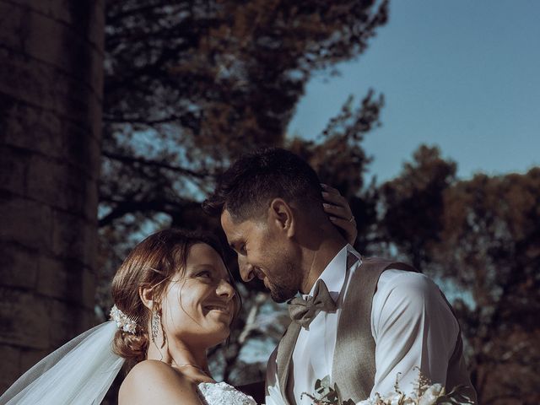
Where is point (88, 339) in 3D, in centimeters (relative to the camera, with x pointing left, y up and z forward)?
(76, -57, 367)

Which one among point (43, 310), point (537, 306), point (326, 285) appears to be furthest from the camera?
point (537, 306)

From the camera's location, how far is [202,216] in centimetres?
1146

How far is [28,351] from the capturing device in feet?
19.2

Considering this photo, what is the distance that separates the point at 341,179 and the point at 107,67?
3.80 metres

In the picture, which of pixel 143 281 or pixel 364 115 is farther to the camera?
pixel 364 115

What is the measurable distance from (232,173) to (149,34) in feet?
32.4

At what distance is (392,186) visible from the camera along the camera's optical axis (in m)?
17.1

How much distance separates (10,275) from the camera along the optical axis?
5.84 m

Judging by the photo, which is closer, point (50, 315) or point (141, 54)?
point (50, 315)

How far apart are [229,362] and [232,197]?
55.6 feet

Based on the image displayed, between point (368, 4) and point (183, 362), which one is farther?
point (368, 4)

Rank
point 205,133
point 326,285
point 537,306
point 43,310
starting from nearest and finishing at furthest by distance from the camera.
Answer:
point 326,285 → point 43,310 → point 205,133 → point 537,306

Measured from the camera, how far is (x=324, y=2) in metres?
12.6

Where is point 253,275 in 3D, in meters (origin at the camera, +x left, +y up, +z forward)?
(0.06, -0.26, 3.14)

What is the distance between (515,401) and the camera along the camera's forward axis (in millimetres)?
24234

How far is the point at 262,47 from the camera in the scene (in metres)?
12.0

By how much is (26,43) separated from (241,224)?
3782mm

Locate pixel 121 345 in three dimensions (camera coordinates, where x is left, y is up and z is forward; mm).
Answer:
(567, -547, 3355)

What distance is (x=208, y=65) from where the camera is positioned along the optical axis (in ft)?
39.3

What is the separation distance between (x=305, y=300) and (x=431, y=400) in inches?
32.4

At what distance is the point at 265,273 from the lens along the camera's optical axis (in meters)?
3.04

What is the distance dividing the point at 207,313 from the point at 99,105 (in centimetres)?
431
